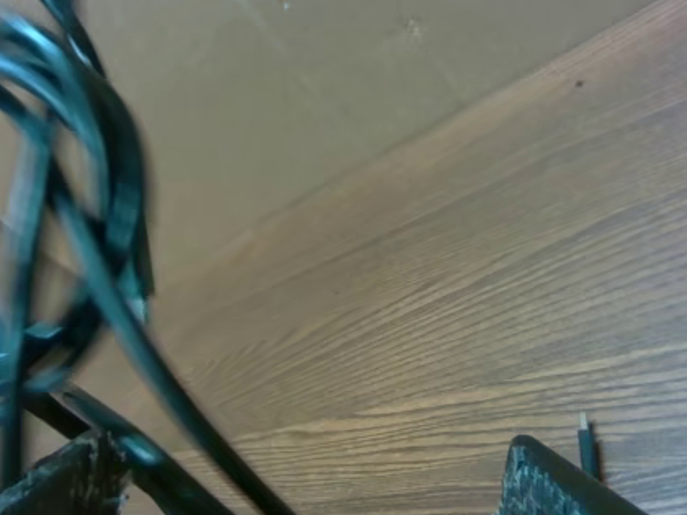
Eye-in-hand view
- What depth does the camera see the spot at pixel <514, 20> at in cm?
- Approx. 57 centimetres.
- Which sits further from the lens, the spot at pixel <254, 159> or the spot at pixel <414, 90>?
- The spot at pixel <254, 159>.
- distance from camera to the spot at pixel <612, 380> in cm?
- Approx. 34 centimetres.
